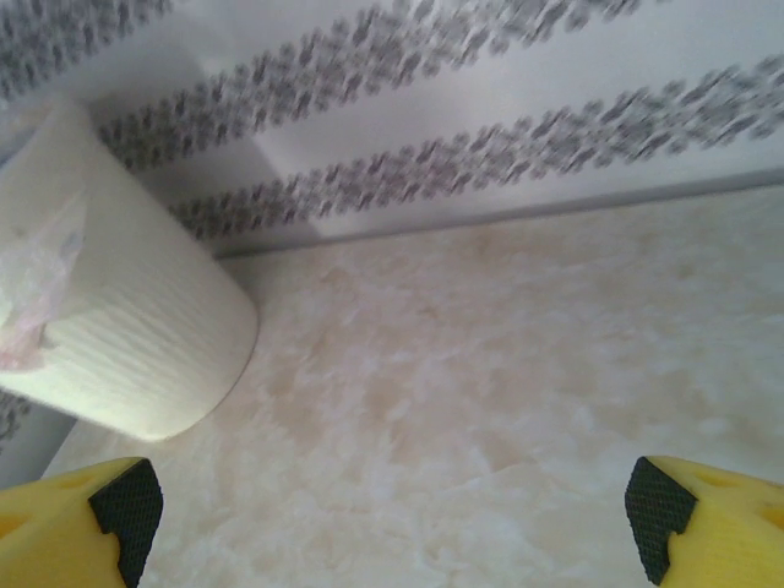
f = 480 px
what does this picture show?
it shows a white ribbed container on a beige marbled surface in front of a grey and white patterned backdrop, with two yellow and black gripper fingers at the bottom.
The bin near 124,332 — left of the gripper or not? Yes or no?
yes
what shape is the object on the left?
it's roughly a cylinder with a round base.
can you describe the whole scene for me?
a white, ribbed container sits on the left on a beige, marbled surface, with something pinkish and see-through stuck to its side. behind it is a pale backdrop with rows of grey patterned bands. the yellow and black tips of a gripper show in the bottom corners.
